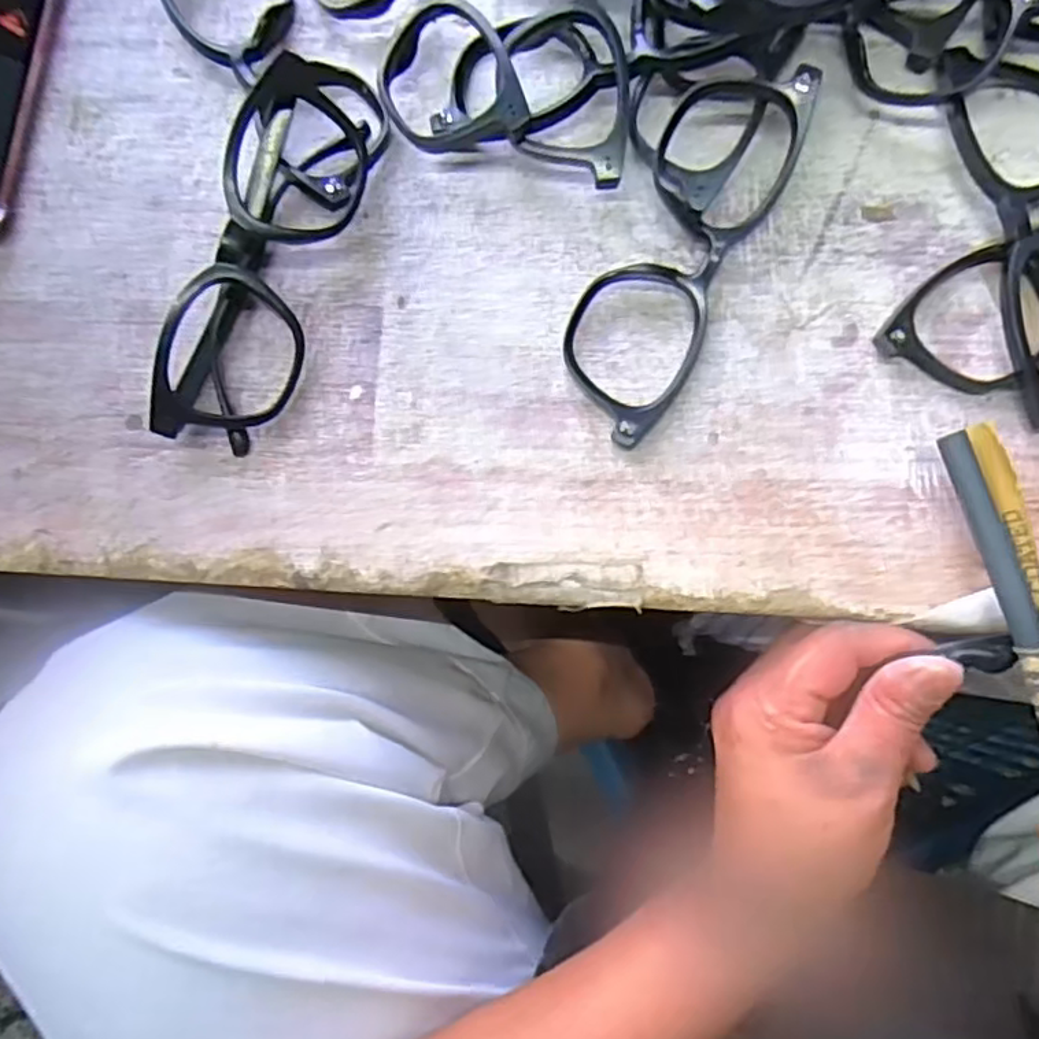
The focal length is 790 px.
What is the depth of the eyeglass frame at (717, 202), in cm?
28.1
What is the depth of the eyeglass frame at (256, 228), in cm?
28.7
